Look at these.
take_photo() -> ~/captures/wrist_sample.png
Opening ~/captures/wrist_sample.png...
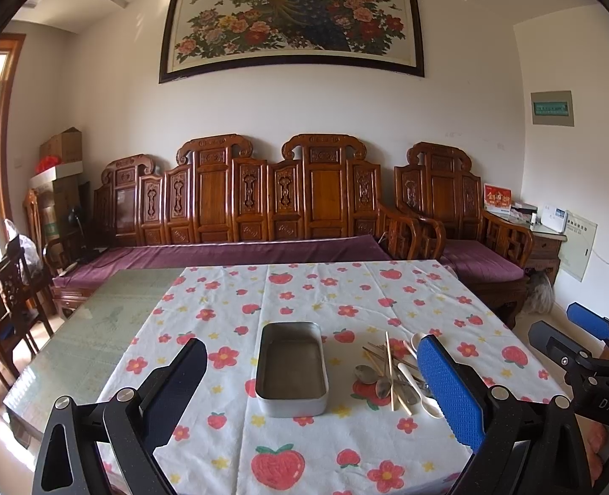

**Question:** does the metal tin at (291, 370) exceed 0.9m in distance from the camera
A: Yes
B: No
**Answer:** B

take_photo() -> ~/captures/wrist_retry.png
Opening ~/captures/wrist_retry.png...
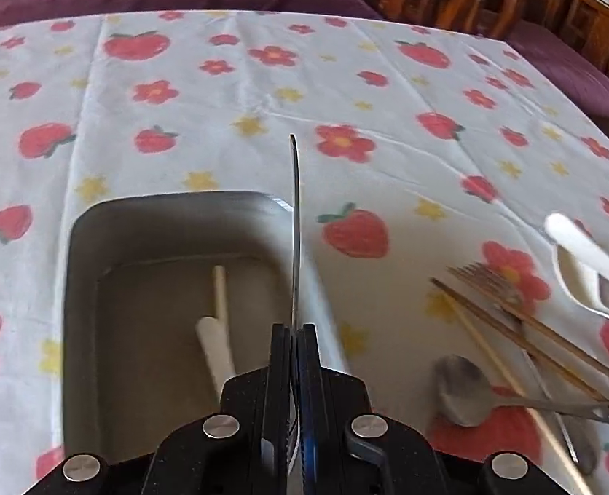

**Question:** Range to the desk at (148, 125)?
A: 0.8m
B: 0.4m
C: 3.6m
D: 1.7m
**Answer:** B

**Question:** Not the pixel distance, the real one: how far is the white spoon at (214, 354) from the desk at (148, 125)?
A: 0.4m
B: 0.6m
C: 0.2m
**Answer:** C

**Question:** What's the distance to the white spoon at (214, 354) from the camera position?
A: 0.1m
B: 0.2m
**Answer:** B

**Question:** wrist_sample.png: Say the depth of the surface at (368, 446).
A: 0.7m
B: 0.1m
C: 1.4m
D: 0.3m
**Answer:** D

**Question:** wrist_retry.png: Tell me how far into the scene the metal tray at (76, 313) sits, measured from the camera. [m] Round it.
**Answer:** 0.2m.

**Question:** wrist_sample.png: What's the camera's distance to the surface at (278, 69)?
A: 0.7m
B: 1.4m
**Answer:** B

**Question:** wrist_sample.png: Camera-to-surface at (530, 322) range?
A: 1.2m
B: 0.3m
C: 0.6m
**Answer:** A

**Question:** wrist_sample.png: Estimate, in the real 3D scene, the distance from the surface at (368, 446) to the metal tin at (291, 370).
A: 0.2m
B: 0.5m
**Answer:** A

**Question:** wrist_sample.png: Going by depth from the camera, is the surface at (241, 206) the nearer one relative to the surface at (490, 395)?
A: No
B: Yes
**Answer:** A

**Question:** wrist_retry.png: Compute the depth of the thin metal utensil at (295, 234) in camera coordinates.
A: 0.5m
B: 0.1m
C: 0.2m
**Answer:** C

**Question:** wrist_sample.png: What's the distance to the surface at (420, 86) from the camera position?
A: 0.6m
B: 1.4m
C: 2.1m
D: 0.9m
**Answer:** B

